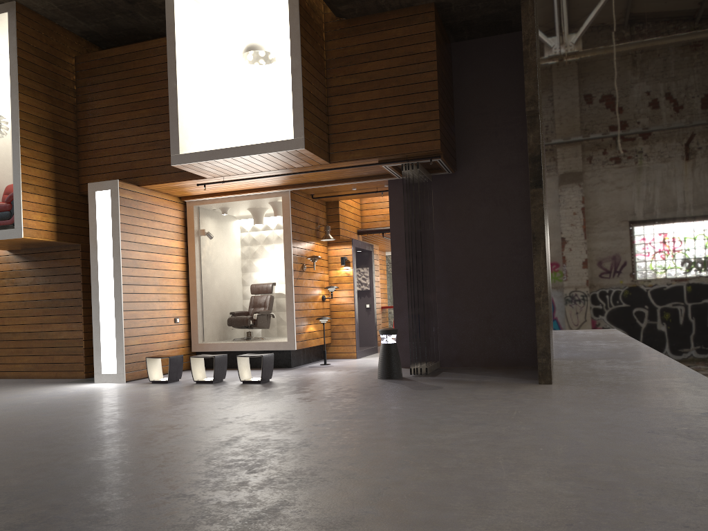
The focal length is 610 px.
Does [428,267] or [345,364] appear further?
[345,364]

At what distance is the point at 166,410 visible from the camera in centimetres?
646

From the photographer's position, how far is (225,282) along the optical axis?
11.8m

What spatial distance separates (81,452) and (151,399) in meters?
2.76

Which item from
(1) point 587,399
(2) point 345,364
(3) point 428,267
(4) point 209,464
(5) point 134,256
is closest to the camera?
(4) point 209,464

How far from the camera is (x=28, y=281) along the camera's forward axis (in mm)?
10466

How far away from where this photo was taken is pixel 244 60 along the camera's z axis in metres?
8.97

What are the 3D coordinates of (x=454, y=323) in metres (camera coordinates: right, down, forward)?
(1.57, 0.43, 9.57)

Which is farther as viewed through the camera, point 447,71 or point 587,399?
point 447,71

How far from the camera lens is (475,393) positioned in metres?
6.74

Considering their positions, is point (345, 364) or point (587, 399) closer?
point (587, 399)

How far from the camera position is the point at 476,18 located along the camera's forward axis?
879 centimetres

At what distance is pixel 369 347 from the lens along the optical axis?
41.9ft

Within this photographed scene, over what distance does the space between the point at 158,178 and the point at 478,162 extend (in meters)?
5.00

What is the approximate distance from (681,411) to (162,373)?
7.03 metres

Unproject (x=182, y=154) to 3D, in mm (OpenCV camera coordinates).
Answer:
(-2363, -1947, 8422)

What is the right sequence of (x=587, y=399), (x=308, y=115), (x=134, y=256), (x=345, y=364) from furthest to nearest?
(x=345, y=364)
(x=134, y=256)
(x=308, y=115)
(x=587, y=399)

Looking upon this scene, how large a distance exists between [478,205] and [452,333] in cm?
202

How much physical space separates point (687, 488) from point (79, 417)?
5.43 m

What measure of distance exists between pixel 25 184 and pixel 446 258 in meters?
6.44

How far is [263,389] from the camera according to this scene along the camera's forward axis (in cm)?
782

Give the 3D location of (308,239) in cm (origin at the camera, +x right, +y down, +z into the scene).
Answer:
(-83, -102, 1100)

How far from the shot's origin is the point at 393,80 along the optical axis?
8.44 m
